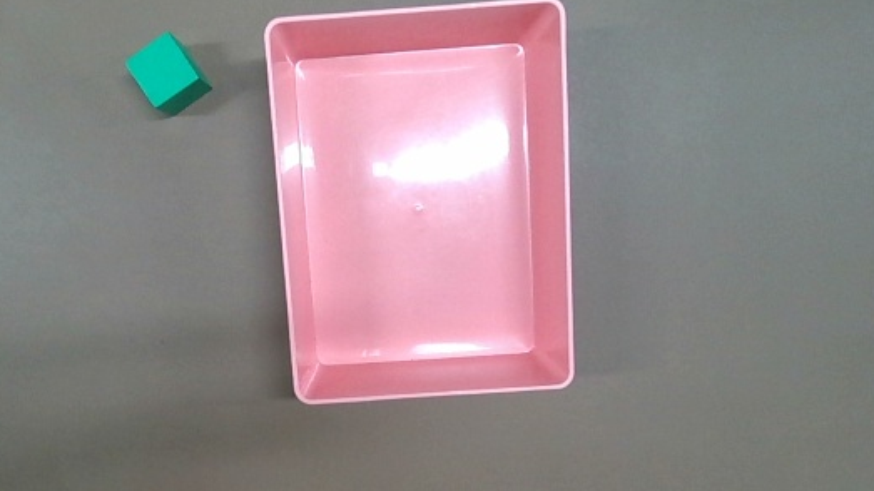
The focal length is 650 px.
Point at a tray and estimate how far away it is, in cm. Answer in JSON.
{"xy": [418, 381], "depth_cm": 59.7}
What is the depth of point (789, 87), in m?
0.599
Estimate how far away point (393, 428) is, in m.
0.662
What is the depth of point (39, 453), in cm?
67.5
